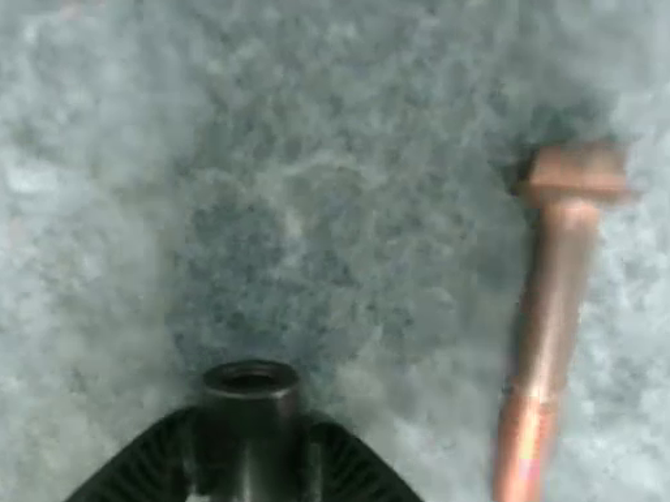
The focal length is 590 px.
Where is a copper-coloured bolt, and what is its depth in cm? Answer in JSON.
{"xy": [549, 327], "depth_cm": 10.5}
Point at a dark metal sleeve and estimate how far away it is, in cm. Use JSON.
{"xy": [249, 476], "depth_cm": 10.4}
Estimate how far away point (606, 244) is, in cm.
10.8
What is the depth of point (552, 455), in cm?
12.0
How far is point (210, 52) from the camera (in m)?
0.10
